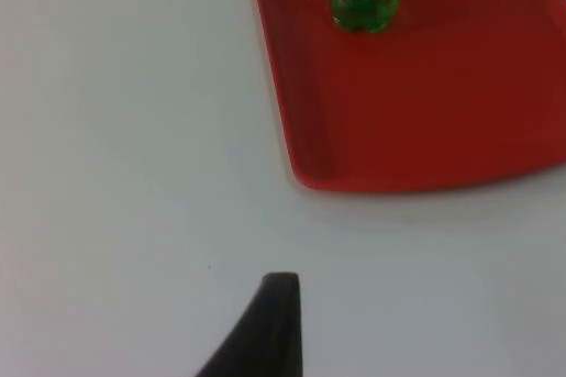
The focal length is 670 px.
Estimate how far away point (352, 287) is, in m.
0.43
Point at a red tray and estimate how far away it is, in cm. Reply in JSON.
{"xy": [485, 85], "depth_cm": 53.1}
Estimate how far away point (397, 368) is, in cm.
39.4
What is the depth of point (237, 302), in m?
0.42
